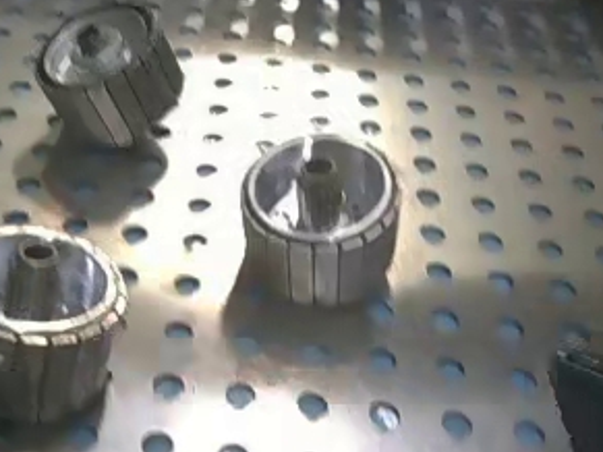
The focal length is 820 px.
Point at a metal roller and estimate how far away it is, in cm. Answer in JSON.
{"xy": [106, 71], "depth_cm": 21.3}
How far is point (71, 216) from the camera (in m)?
0.20
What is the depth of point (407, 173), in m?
0.22
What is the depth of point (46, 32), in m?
0.26
